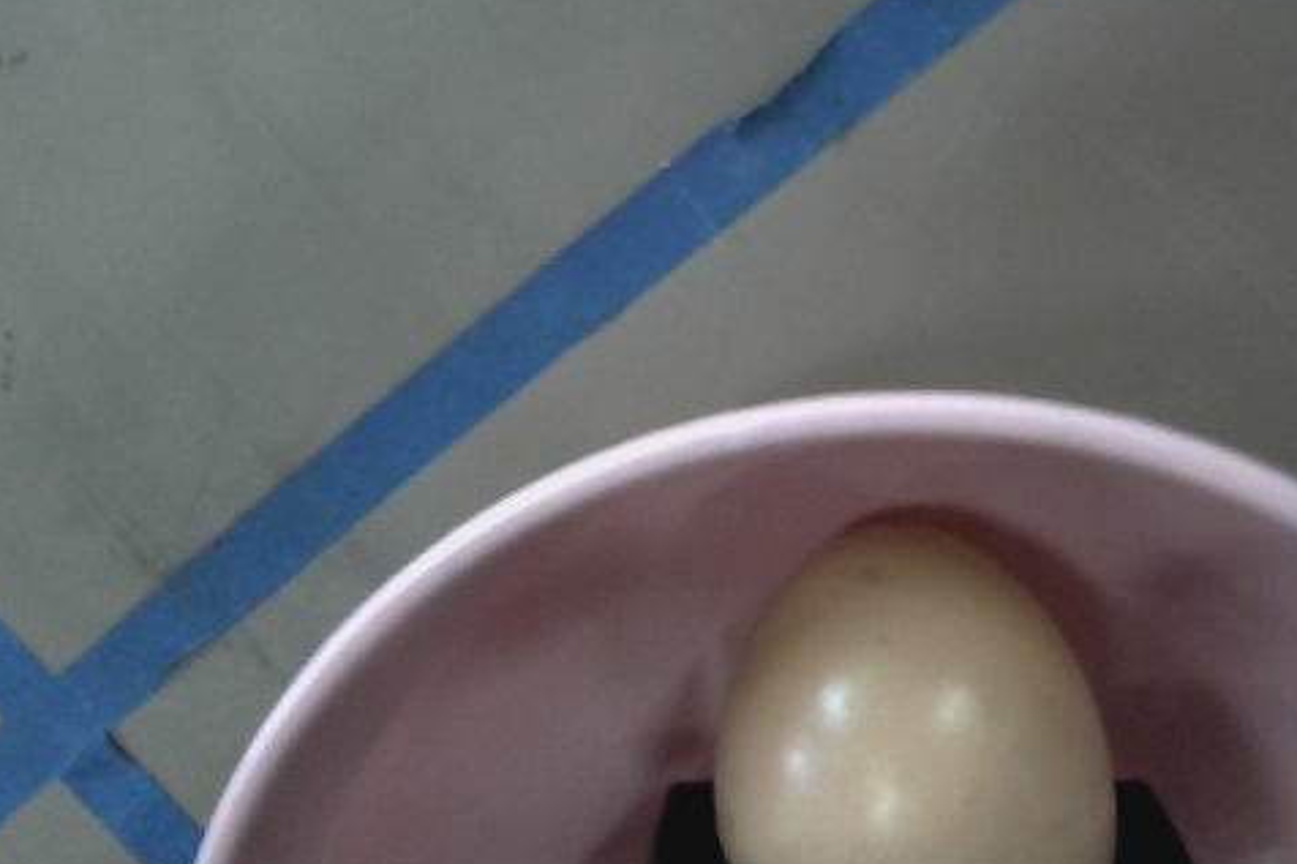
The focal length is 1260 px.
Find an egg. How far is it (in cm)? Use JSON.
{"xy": [914, 761], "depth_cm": 12.6}
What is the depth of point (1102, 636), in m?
0.151
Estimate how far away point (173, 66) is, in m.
0.153
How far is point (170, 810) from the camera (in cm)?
17.0
